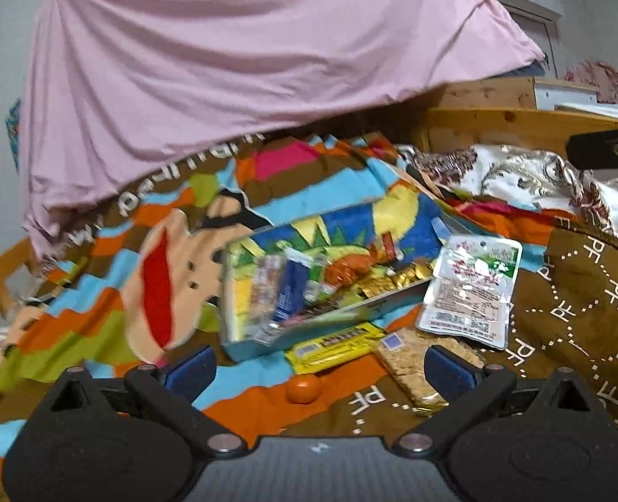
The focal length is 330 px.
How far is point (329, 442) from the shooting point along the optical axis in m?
0.06

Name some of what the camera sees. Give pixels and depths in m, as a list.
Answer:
- colourful cartoon blanket (111, 298): 0.415 m
- white vacuum pouch (472, 291): 0.334 m
- brown dotted blanket (595, 315): 0.238 m
- yellow snack bar (334, 350): 0.327 m
- small orange round candy (304, 389): 0.291 m
- brown cracker-like pack (411, 370): 0.271 m

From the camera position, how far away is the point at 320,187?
0.66 m

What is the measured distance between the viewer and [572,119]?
0.40 m

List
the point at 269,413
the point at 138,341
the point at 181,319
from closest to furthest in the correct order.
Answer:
the point at 269,413, the point at 138,341, the point at 181,319

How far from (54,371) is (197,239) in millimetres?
341

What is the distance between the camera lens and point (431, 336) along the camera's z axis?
29.9 centimetres

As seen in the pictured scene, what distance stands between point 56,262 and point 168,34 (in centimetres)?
66.0

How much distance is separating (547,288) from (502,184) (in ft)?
0.80

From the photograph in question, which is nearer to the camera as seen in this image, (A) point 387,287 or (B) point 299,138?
(A) point 387,287

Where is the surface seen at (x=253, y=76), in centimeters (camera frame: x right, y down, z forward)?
(-14.3, -44.3, 73.4)

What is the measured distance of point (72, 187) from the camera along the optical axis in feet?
2.29

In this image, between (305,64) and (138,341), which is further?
(305,64)

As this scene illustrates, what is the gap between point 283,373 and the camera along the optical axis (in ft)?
1.11

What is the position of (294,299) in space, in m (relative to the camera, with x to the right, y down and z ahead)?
(-0.019, 0.063, 0.415)

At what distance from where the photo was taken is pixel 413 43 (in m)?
0.70

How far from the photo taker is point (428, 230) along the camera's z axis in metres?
0.51

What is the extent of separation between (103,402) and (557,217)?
1.563 ft
